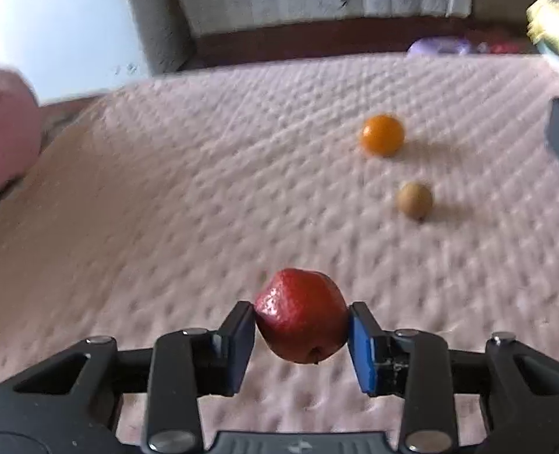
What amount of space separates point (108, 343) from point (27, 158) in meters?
0.371

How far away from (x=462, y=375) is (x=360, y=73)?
0.418 metres

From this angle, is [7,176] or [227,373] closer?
[227,373]

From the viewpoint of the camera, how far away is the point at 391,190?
297mm

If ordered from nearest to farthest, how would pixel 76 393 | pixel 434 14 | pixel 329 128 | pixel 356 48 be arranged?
pixel 76 393, pixel 329 128, pixel 434 14, pixel 356 48

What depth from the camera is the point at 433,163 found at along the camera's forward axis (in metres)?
0.312

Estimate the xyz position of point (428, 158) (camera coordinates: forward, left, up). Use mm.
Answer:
(319, -115, 52)

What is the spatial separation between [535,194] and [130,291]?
0.280 metres

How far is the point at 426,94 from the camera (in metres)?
0.400

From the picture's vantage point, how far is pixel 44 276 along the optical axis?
0.284m

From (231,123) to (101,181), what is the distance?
0.136 meters

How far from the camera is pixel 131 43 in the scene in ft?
5.161

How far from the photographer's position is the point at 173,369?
0.087 m

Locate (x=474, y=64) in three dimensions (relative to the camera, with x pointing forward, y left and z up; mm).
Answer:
(440, -222, 186)

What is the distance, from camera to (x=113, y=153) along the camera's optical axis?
407 mm

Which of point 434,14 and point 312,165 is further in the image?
point 434,14

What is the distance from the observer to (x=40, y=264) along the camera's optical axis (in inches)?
11.56
